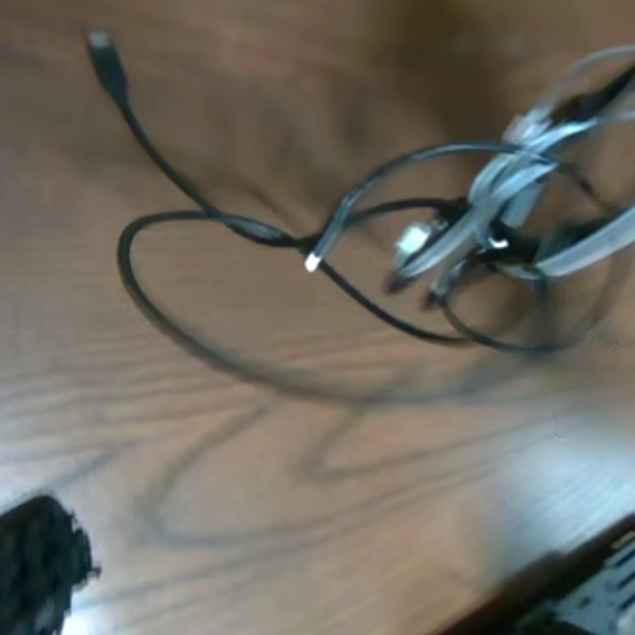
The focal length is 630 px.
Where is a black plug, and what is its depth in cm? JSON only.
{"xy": [103, 53], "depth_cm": 30.1}
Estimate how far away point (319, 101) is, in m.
0.377
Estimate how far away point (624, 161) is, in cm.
58.8
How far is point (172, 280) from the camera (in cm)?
32.3
